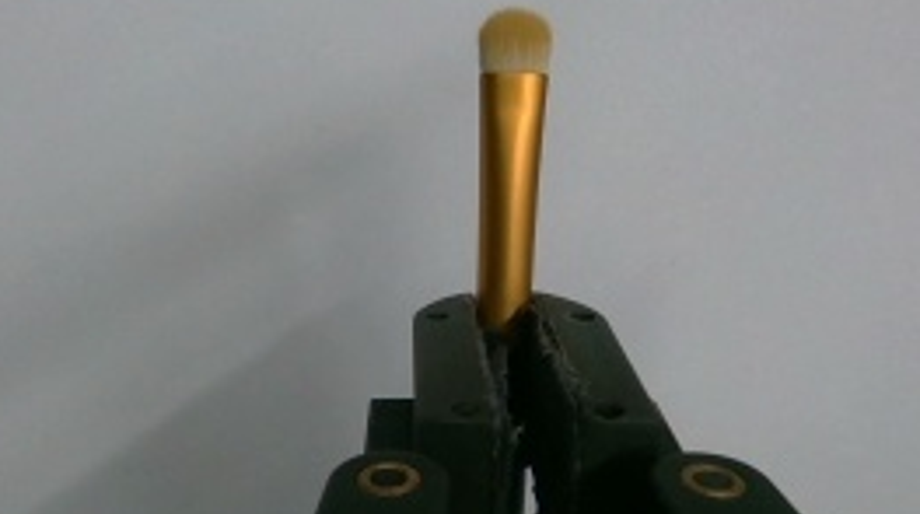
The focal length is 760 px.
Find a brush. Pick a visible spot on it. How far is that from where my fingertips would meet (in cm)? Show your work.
Where the fingertips would meet: pixel (502, 361), depth ≈ 11.4 cm
Brush: pixel (515, 33), depth ≈ 9.0 cm
Forward = object depth - fingertip depth = 9.0 - 11.4 = -2.4 cm
Right of the fingertips ≈ 0.0 cm
Down from the fingertips ≈ -4.1 cm
Distance = sqrt(forward^2 + right^2 + down^2) = sqrt((-2.4)^2 + 0.0^2 + (-4.1)^2) = 4.8 cm
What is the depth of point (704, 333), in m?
0.173
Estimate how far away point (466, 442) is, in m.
0.078
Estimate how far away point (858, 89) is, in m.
0.201
